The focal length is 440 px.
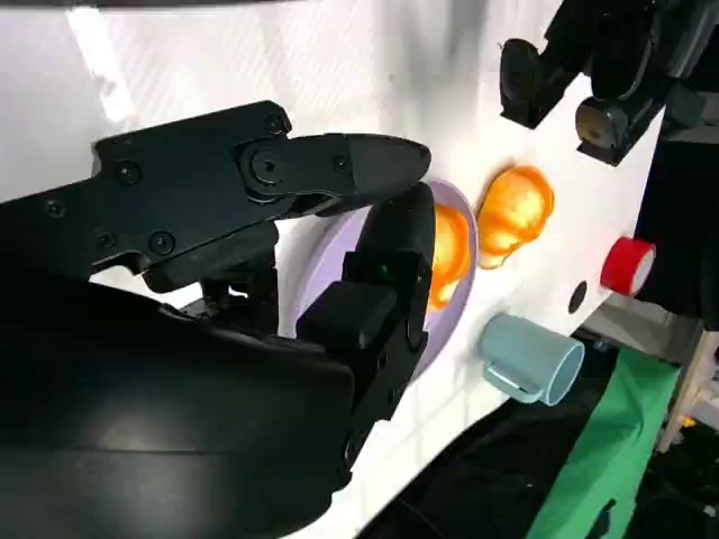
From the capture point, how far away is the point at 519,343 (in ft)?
1.610

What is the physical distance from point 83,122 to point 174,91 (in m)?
0.043

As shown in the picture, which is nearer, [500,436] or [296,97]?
[296,97]

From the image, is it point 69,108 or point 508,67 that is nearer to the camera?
point 69,108

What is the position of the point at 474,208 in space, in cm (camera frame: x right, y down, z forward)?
(10.9, -6.3, 41.9)

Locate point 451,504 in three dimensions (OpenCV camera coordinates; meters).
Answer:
(0.181, 0.458, 0.865)

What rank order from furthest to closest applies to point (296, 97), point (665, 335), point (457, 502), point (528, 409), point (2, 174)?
point (665, 335), point (528, 409), point (457, 502), point (296, 97), point (2, 174)

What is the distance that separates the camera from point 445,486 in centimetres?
89.6

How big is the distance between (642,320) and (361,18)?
7.462ft

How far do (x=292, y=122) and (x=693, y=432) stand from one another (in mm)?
4150

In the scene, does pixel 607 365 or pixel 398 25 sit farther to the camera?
pixel 607 365

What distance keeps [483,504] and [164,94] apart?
2.988 ft

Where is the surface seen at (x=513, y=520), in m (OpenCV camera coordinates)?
(0.295, 0.473, 0.835)

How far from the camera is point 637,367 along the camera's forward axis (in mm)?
1083

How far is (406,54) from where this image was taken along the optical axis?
11.63 inches

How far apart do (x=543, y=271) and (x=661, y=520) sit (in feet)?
6.579

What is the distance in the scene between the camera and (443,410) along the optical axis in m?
0.531

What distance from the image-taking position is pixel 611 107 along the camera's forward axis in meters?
0.225

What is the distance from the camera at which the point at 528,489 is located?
34.73 inches

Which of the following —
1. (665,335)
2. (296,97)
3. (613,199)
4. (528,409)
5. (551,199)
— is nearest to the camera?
(296,97)

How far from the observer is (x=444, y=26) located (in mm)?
309

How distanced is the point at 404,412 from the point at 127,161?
17.44 inches

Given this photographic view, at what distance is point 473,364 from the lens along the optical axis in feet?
1.771
